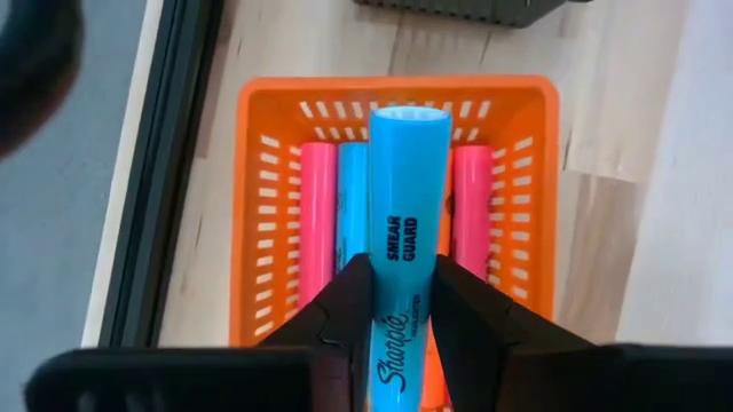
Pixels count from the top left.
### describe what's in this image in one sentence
A black gripper holds a blue Sharpie highlighter over an orange plastic basket containing pink, blue and orange ones, on a light wood surface.

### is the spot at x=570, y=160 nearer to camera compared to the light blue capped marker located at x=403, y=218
no

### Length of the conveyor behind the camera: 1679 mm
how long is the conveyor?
1679 mm

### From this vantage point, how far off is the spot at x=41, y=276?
45.8 inches

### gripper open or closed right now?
It's closed around an object.

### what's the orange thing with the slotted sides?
a plastic basket

